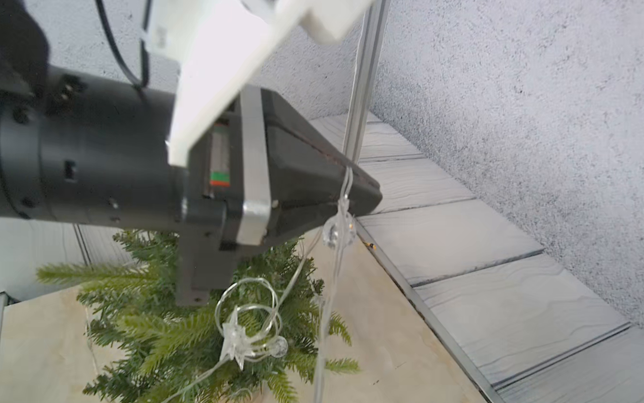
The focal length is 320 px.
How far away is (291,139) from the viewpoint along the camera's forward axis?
0.435 feet

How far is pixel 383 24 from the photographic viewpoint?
62.1 centimetres

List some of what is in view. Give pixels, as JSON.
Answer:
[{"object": "clear star-bulb string light", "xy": [234, 338]}]

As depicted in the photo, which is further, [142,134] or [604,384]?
[604,384]

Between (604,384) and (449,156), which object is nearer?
(604,384)

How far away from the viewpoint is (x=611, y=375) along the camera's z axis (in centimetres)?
40.8

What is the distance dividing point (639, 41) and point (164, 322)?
51.2cm

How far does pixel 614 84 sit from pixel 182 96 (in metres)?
0.461

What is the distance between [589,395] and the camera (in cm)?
43.1

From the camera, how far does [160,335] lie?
21.8cm

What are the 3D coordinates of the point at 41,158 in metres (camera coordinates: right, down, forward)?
(-0.091, -0.013, 0.105)

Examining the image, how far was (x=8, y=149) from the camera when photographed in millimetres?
102

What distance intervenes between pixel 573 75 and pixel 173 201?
1.579 ft

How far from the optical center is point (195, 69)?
0.108 metres

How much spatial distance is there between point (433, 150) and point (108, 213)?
0.587m

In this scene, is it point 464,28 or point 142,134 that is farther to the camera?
point 464,28

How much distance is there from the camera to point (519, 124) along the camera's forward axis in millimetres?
477

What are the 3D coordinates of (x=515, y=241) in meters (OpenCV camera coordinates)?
(0.301, 0.061, 0.507)
